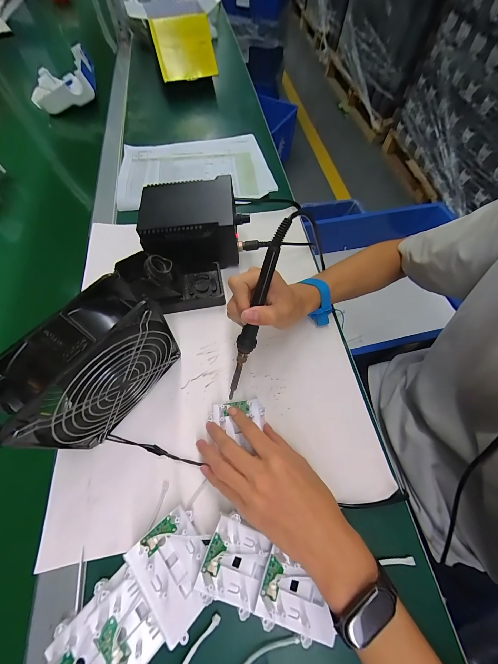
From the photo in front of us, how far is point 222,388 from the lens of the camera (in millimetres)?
337

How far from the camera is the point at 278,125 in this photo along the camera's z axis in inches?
48.53

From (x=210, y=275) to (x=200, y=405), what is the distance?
206mm

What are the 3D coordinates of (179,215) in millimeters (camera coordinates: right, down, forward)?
(-98, -164, 351)

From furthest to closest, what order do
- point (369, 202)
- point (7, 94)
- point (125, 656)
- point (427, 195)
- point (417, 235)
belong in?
point (369, 202) → point (427, 195) → point (7, 94) → point (417, 235) → point (125, 656)

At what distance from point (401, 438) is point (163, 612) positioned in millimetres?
403

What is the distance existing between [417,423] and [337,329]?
0.219 metres

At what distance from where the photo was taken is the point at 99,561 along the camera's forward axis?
0.252 meters

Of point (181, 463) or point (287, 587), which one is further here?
point (181, 463)

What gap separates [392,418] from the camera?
441 mm

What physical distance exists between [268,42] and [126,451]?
180.2 centimetres

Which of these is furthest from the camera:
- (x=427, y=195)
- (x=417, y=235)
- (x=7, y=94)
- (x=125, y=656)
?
(x=427, y=195)

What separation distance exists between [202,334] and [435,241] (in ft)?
1.155

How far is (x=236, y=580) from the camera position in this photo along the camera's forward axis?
0.233m

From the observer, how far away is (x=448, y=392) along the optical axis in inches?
13.75

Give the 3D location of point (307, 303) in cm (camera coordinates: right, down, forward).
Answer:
(7.7, -3.8, 32.8)

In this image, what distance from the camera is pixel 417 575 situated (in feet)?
0.816

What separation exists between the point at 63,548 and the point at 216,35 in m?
1.269

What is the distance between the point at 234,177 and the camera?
514 millimetres

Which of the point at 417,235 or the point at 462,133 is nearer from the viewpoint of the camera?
the point at 417,235

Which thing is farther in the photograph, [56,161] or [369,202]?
[369,202]

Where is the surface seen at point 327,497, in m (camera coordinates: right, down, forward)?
(0.075, 0.157, 0.235)

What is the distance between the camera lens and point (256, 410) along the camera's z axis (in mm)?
311
